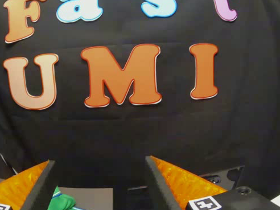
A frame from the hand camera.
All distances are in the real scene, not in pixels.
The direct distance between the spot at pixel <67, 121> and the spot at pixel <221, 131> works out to 84.0 cm.
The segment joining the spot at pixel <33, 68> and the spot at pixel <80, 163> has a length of 65.1 cm.
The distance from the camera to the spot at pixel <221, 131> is 98.2 cm.
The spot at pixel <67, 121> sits 88.9 cm from the camera.
